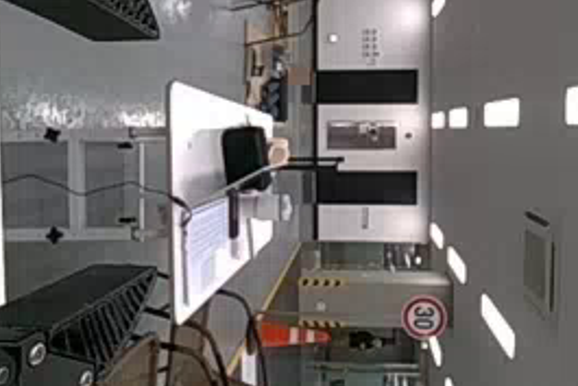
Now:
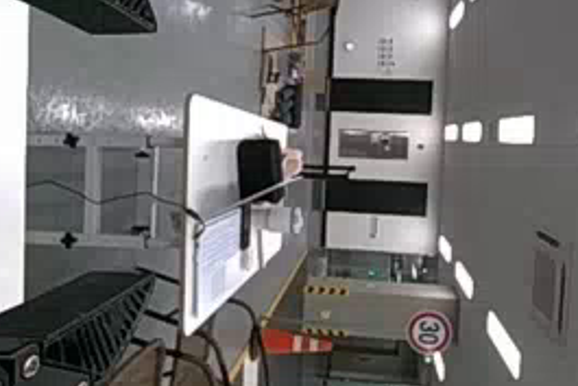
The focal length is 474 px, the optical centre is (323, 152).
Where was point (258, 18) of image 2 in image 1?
[239, 11]
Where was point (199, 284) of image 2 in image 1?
[189, 273]
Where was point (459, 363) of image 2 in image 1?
[454, 346]
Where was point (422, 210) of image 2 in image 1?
[412, 198]
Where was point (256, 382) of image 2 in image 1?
[254, 374]
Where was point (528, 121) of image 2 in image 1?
[513, 103]
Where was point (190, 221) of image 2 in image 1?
[177, 209]
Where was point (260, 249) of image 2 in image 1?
[250, 238]
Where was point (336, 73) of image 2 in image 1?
[321, 65]
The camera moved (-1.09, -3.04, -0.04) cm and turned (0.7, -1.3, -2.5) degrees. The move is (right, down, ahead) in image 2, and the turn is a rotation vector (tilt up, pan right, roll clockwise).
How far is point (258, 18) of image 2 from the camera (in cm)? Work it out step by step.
Same point in image 1: (239, 11)
Lens distortion: small
Without the rotation = (239, 11) rotated by (-0.7, 1.3, 2.5) degrees = (256, 15)
Shift in y = 15 - 18 = -3 px, too small to triangulate
Estimated depth ~ 430.0 cm
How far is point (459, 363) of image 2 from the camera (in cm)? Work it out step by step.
Same point in image 1: (454, 346)
Lens distortion: small
Without the rotation = (454, 346) rotated by (-0.7, 1.3, 2.5) degrees = (458, 360)
Shift in y = 360 - 363 = -3 px, too small to triangulate
Estimated depth ~ 739.8 cm
